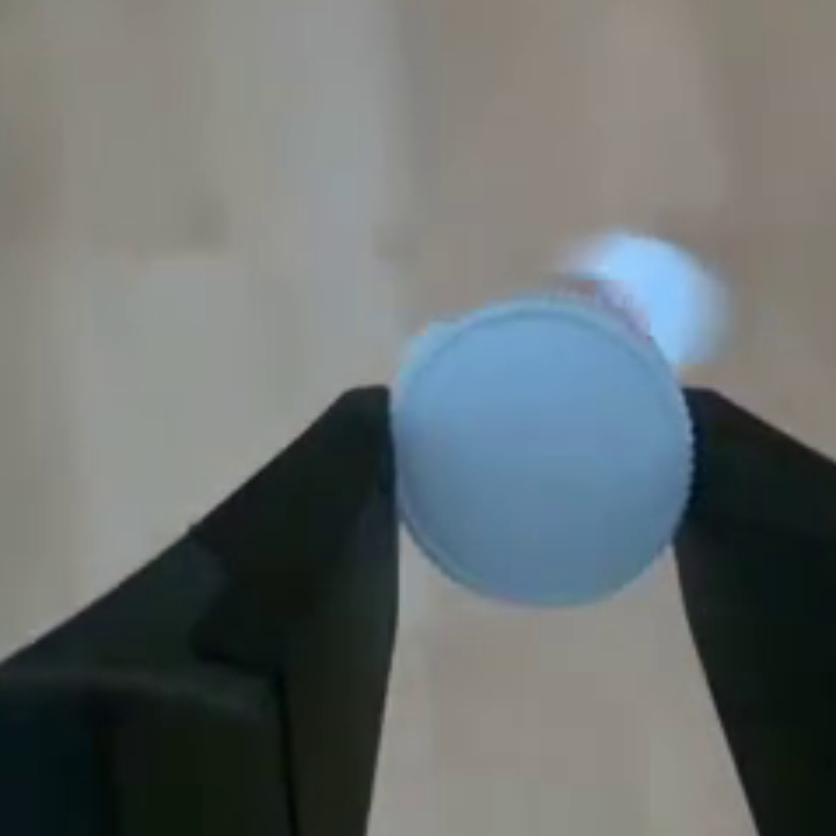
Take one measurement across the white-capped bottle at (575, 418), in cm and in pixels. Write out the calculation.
Real size ~ 2.6 cm
Edge pixels: (397, 387), (690, 439)
Size in pixels = sqrt((690 - 397)**2 + (439 - 387)**2) = 298 px
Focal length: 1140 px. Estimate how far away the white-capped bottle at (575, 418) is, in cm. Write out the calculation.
Distance from the camera = focal length * real size / size in pixels = 1140 * 2.6 / 298 = 9.9 cm
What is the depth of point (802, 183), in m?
0.250
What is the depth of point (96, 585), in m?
0.299
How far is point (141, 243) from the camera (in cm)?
29.3
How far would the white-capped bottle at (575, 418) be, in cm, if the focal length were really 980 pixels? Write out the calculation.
Distance from the camera = focal length * real size / size in pixels = 980 * 2.6 / 298 = 8.6 cm
